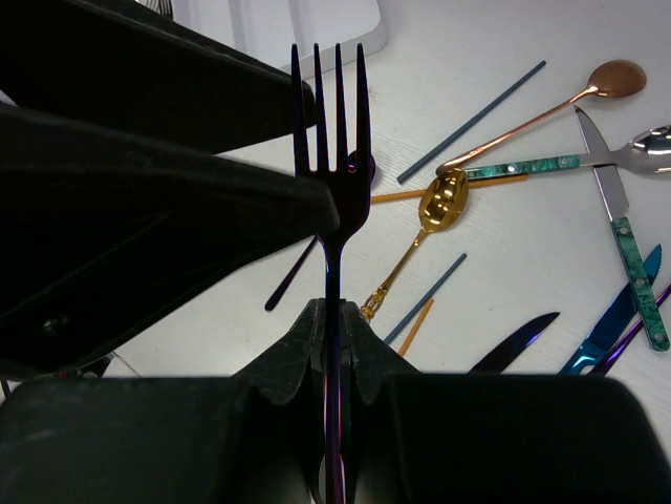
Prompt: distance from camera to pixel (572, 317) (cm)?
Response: Around 36.4 centimetres

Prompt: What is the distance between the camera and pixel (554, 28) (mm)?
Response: Around 413 millimetres

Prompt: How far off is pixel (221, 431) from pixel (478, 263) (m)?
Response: Around 0.398 metres

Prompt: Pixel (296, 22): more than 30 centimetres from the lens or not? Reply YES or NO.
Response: YES

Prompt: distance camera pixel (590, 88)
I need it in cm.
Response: Around 38.2 centimetres

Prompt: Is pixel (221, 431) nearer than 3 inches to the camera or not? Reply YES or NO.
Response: YES

